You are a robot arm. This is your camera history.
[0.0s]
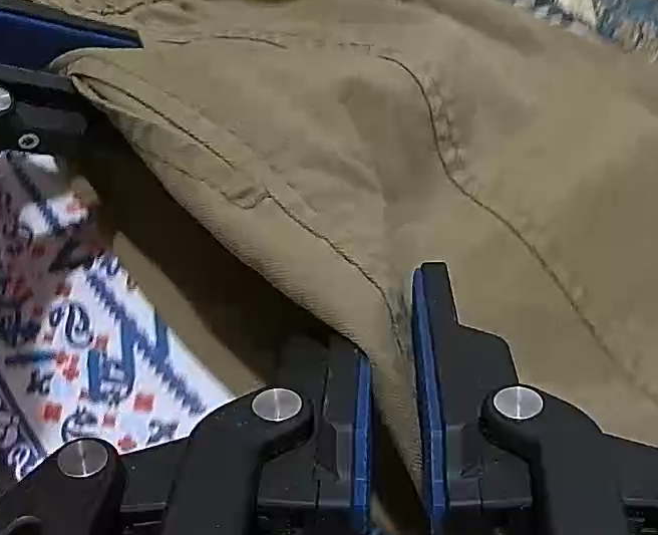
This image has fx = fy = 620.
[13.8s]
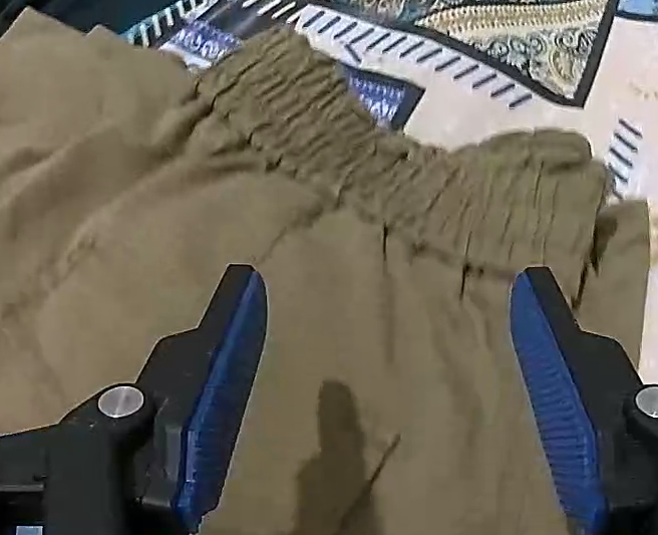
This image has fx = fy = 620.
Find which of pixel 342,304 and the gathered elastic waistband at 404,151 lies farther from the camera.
The gathered elastic waistband at 404,151
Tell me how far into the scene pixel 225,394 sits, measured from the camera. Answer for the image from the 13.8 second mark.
9.1 centimeters
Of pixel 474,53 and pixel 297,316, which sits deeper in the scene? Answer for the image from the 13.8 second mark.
Pixel 474,53
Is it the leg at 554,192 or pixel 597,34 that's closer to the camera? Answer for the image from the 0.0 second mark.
The leg at 554,192
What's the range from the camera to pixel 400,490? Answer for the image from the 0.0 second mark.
12.6 centimeters
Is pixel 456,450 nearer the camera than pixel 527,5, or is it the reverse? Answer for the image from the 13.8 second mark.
Pixel 456,450
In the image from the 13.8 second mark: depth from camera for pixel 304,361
18.1 centimeters
